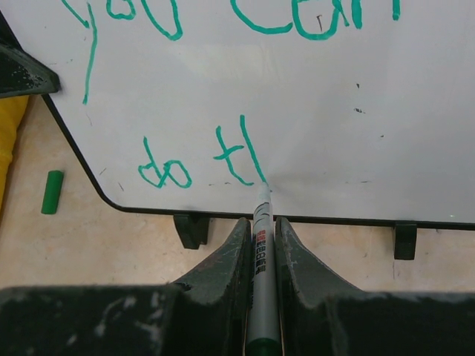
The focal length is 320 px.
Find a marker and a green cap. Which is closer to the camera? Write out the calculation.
Marker: pixel (264, 331), depth ~ 7.6 cm
Green cap: pixel (55, 176), depth ~ 30.8 cm
Depths: 7.6 < 30.8
Closer to the camera: marker
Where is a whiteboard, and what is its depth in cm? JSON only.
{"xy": [380, 113], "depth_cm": 17.1}
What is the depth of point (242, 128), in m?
0.198
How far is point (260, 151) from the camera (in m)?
0.204
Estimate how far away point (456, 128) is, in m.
0.166
